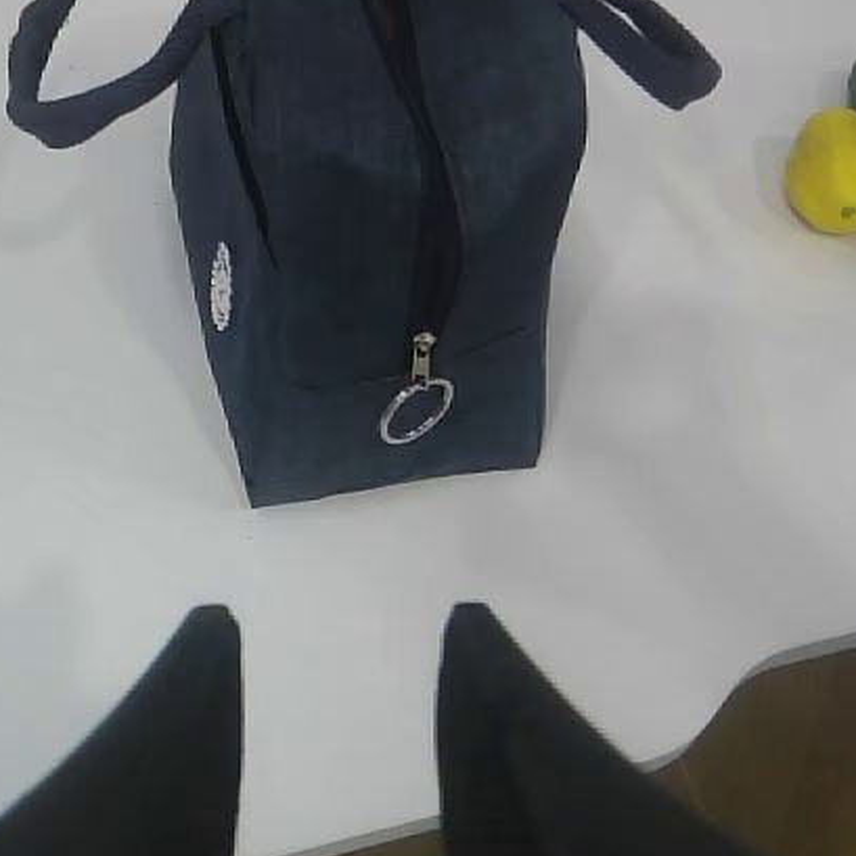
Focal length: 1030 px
Which way, up or down in the wrist camera picture, should the jaws move so they point straight at the lunch bag at [373, 212]?
A. up
B. down
Answer: A
Q: lateral offset of the lunch bag at [373, 212] from the end effector's fingertips. Measure in centimetres.
Answer: 1.2 centimetres to the right
How far does the camera sit from the lunch bag at [373, 212]?
A. 59.1 centimetres
B. 30.3 centimetres
Answer: B
